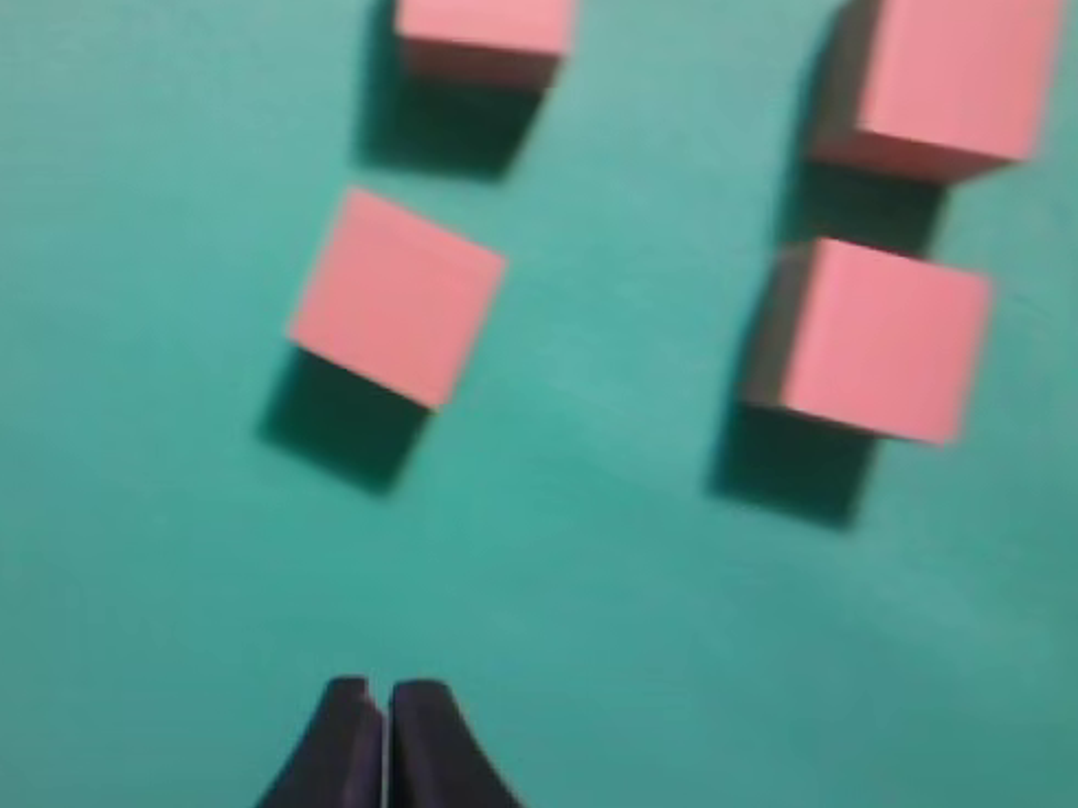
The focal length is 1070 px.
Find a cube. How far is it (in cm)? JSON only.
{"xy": [868, 343], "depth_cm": 19.6}
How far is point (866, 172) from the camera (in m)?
0.216
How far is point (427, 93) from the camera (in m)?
0.219
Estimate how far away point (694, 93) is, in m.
0.217
